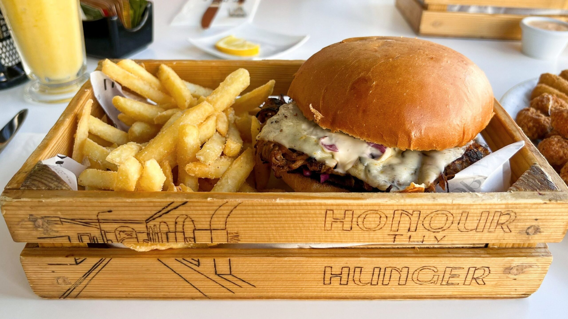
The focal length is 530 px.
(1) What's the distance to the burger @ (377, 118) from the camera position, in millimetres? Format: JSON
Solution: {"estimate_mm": 264}
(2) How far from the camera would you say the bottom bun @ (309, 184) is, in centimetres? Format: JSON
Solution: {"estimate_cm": 28.9}
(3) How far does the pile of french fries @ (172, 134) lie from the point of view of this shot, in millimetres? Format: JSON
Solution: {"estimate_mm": 286}
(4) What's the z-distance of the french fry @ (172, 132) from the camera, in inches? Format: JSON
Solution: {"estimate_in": 11.3}
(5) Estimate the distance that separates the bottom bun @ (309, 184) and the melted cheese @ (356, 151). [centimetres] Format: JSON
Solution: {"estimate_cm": 3.2}
